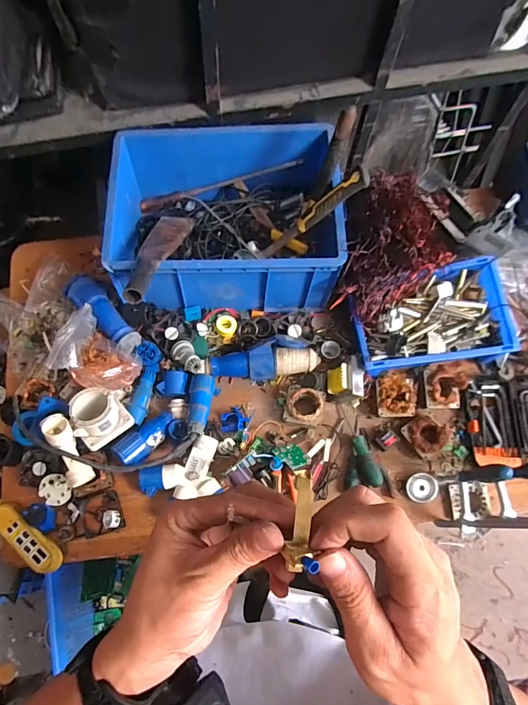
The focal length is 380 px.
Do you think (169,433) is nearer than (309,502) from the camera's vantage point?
No

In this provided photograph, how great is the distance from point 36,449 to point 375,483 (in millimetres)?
722

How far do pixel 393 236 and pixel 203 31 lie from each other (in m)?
0.522

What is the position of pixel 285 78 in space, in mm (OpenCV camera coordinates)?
(34, -572, 1005)

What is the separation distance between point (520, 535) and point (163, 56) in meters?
1.853

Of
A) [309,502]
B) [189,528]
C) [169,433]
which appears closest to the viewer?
[309,502]

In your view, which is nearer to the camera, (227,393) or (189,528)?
(189,528)

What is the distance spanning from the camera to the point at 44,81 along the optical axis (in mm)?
893

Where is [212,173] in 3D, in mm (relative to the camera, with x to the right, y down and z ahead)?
(-137, -407, 1036)

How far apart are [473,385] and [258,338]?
490 millimetres

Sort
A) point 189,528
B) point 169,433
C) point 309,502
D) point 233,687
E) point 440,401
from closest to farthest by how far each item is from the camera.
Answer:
point 309,502 < point 189,528 < point 233,687 < point 169,433 < point 440,401

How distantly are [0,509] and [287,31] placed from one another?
1135mm

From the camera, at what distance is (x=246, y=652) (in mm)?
348

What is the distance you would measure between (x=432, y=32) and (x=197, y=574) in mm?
1195

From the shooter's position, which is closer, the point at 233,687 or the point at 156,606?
the point at 156,606

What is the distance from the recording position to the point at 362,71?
1017 mm

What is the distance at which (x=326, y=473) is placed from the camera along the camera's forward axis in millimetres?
797

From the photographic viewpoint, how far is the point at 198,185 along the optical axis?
1048mm

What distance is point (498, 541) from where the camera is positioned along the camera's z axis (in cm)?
144.4

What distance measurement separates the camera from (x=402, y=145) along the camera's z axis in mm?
1465

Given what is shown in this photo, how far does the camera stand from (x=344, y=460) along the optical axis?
81.6 centimetres

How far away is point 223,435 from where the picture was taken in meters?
0.819

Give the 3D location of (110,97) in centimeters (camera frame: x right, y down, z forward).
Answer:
(-34.6, -52.8, 93.6)
